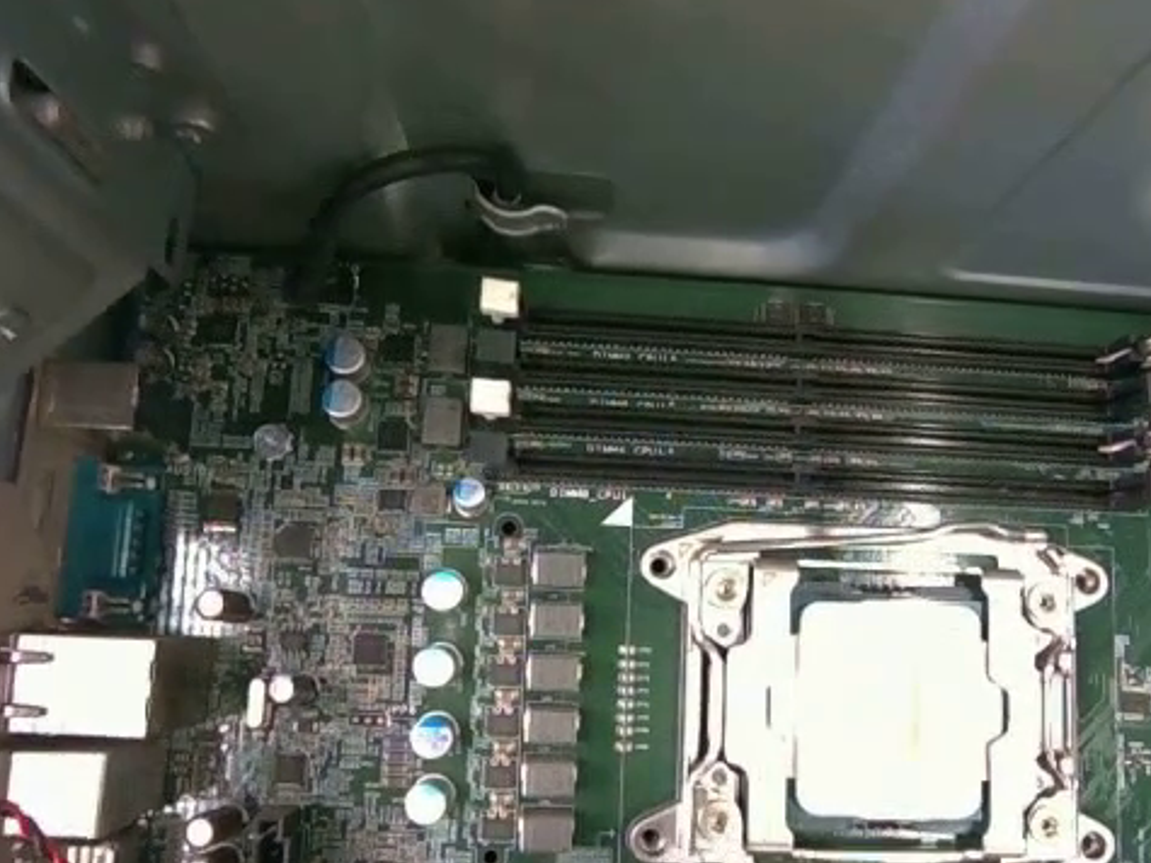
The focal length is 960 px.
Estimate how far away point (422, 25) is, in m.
0.133
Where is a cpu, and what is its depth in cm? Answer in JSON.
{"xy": [892, 704], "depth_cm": 19.4}
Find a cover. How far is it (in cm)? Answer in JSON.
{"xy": [873, 561], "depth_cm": 20.2}
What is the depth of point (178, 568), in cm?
19.2
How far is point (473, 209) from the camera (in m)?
0.189
